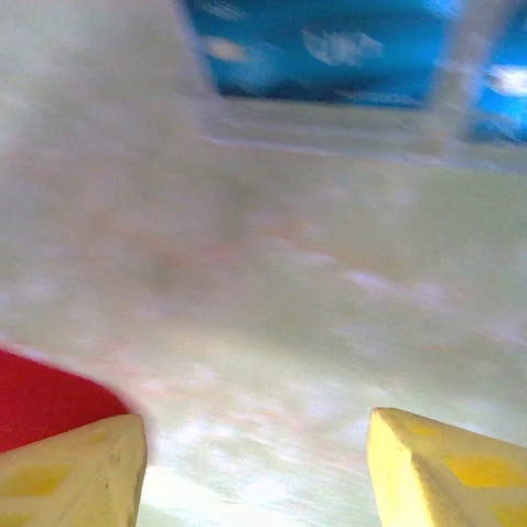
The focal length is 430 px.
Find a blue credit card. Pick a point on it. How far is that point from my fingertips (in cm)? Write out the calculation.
Where the fingertips would meet: at (257, 433), depth ≈ 9.3 cm
Blue credit card: at (347, 52), depth ≈ 14.4 cm
Ahead = object depth − fingertip depth = 14.4 − 9.3 = 5.1 cm
Right of the fingertips ≈ 3.2 cm
Down from the fingertips ≈ -10.8 cm
Total distance = √(ahead² + right² + down²) = √(5.1² + 3.2² + (-10.8)²) = 12.4 cm
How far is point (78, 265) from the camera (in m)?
0.195
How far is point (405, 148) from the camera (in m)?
0.168
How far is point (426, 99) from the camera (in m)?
0.158
